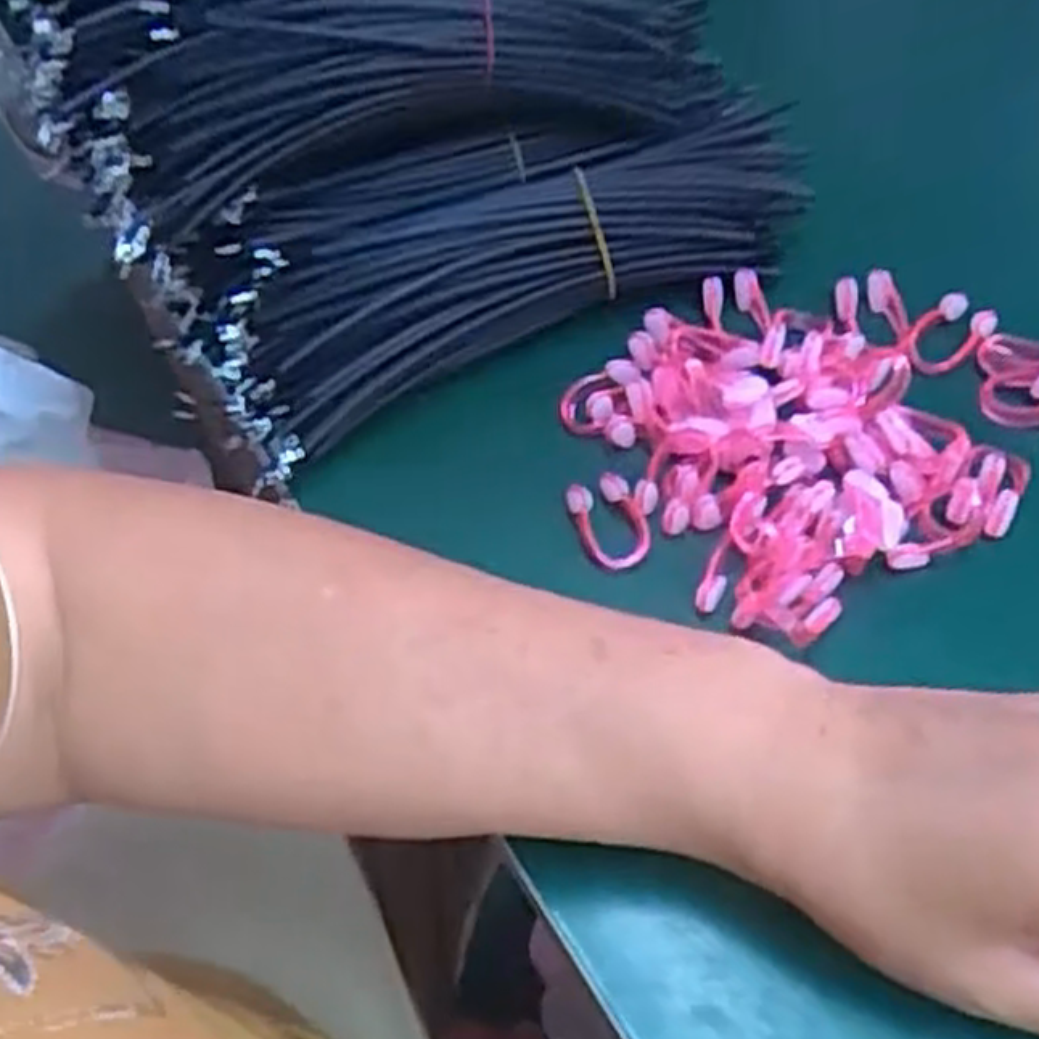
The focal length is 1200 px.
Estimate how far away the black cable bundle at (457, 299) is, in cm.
44.1
